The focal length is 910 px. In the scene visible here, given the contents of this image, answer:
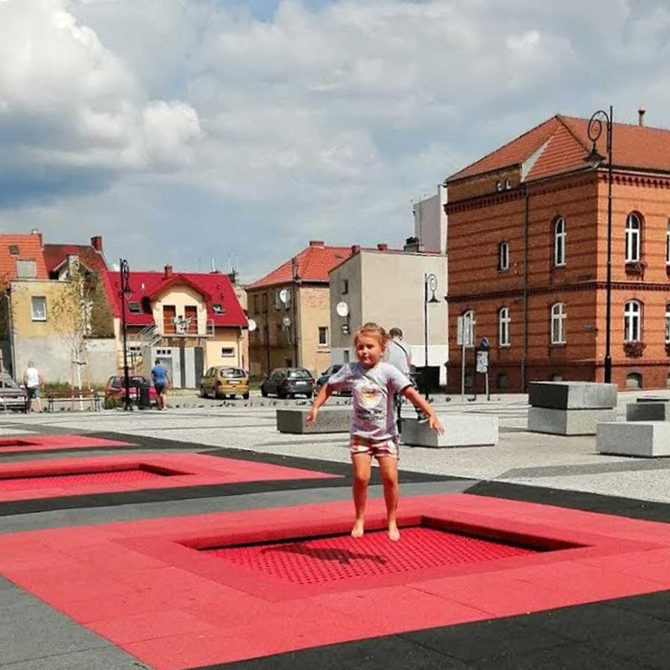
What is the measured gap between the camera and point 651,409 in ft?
51.9

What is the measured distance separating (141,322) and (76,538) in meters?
67.1

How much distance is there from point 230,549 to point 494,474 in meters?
5.26

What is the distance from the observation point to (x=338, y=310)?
62.5m

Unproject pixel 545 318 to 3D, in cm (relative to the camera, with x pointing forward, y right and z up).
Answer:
(4306, 996, 77)

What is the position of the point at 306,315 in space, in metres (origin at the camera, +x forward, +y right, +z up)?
(77.25, -2.45, 1.67)

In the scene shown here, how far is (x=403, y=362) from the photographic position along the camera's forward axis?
12406 millimetres

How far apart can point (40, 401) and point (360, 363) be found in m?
30.6

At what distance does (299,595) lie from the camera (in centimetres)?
524

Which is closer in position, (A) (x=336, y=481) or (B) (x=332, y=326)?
(A) (x=336, y=481)

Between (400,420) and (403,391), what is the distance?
8370mm

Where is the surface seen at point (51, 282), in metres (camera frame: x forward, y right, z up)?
(63.19, -19.66, 3.63)

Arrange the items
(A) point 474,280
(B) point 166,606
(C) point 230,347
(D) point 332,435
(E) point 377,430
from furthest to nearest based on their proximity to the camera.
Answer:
(C) point 230,347 → (A) point 474,280 → (D) point 332,435 → (E) point 377,430 → (B) point 166,606

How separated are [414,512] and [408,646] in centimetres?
393

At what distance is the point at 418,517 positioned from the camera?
8.09 meters

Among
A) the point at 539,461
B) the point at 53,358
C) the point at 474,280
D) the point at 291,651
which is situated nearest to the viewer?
the point at 291,651

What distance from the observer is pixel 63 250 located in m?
79.9

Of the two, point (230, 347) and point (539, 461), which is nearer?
point (539, 461)

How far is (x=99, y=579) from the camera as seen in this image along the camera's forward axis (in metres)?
5.81

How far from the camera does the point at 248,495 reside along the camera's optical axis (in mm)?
9758

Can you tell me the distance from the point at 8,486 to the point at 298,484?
371cm

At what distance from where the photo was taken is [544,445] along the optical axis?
15375 mm
